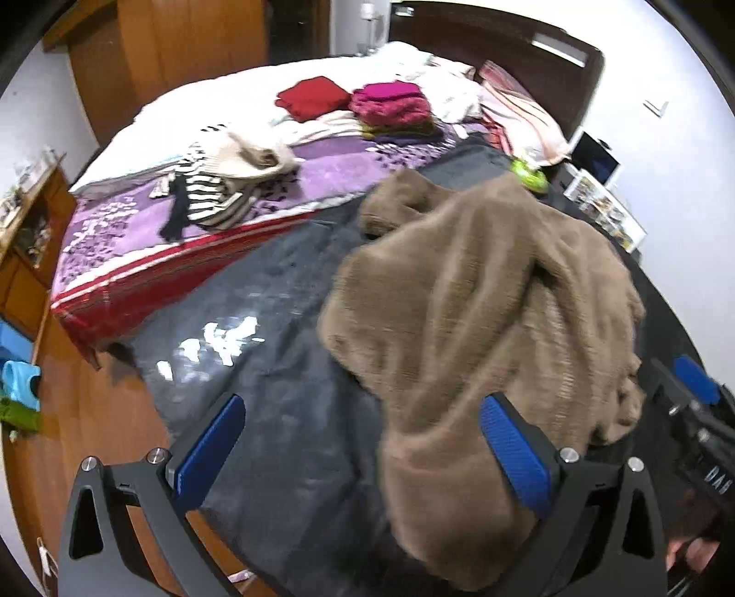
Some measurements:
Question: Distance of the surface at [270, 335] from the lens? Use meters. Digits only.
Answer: 0.243

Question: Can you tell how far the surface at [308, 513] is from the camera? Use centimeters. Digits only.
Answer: 17.2

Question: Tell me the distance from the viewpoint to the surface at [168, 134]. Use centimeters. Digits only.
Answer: 75.5

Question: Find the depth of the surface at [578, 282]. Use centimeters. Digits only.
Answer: 12.7

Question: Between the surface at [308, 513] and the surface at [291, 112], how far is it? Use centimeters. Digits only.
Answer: 111.7

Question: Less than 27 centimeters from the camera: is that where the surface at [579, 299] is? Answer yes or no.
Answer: Yes

